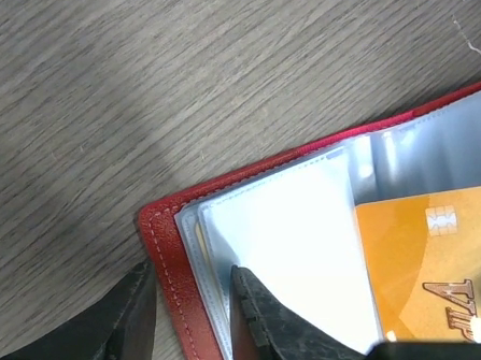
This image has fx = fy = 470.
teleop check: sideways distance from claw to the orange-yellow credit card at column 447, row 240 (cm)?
From here, 8.7 centimetres right.
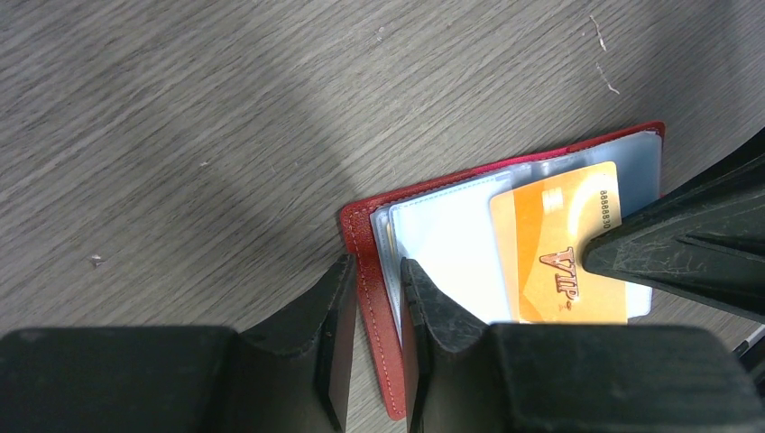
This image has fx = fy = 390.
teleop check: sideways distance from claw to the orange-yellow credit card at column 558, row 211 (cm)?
From here, 7.8 centimetres right.
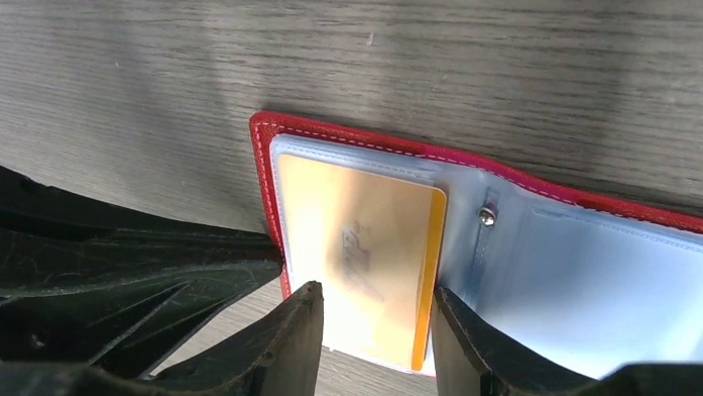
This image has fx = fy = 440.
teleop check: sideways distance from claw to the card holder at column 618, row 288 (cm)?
From here, 6.5 centimetres right.
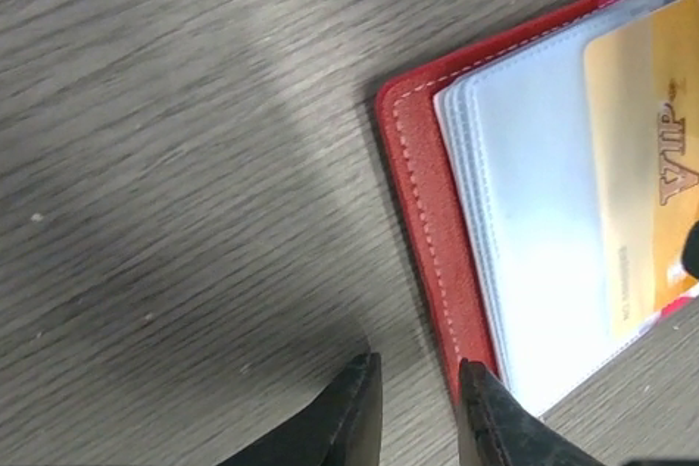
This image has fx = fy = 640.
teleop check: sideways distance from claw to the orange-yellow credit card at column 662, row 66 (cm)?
From here, 6.0 centimetres right.
